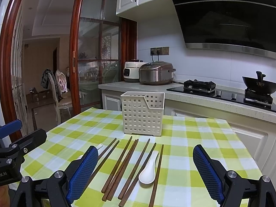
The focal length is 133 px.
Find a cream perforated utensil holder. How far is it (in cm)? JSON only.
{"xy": [142, 115], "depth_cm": 45.7}
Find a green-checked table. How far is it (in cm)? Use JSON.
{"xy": [198, 138], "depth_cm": 46.3}
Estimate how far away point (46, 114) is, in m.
2.847
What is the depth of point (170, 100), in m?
0.822
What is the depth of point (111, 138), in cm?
46.2
